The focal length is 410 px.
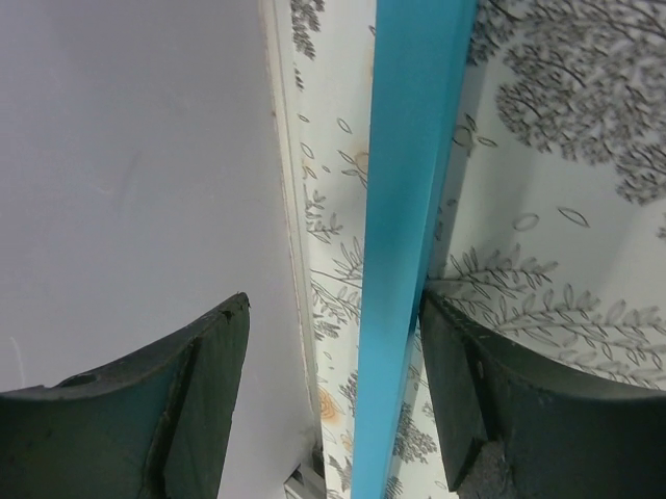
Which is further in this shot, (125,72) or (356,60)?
(125,72)

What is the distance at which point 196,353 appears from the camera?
9.3 cm

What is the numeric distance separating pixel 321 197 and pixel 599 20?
10.2cm

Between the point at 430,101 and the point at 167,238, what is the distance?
5.86 inches

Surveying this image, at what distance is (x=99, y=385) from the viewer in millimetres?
68

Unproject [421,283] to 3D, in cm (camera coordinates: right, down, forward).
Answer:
(2.8, 1.1, 13.7)

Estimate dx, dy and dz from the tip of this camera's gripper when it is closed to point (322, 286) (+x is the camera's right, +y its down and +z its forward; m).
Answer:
(-0.006, -0.003, 0.042)

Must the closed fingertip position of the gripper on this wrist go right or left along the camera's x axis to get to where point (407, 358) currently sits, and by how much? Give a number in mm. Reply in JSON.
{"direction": "right", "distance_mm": 28}

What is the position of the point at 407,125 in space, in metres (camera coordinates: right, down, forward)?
(0.018, -0.032, 0.105)

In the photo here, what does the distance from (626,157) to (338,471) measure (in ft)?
0.94

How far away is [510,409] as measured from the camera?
0.07 metres

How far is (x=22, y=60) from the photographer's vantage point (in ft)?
0.43

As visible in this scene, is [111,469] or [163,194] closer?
[111,469]

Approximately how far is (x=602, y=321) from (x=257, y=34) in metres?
0.19

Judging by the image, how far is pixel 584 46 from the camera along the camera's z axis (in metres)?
0.08

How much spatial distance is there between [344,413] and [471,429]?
0.539ft

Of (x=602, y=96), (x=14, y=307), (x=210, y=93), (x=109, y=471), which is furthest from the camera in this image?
(x=210, y=93)

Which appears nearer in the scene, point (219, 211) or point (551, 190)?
point (551, 190)

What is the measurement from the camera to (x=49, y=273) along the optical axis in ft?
0.52

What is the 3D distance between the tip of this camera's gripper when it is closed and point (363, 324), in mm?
14

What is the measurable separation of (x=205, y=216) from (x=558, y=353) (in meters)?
0.17

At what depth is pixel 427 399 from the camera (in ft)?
0.60

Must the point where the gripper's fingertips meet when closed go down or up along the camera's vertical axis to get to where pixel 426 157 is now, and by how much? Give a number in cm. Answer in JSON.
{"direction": "up", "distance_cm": 4.4}

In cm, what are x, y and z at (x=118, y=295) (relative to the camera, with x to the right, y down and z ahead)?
(-10.2, 2.1, 18.8)

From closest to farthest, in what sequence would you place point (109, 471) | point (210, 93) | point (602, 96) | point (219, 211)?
point (109, 471)
point (602, 96)
point (210, 93)
point (219, 211)

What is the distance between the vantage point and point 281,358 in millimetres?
321

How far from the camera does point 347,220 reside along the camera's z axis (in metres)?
0.16
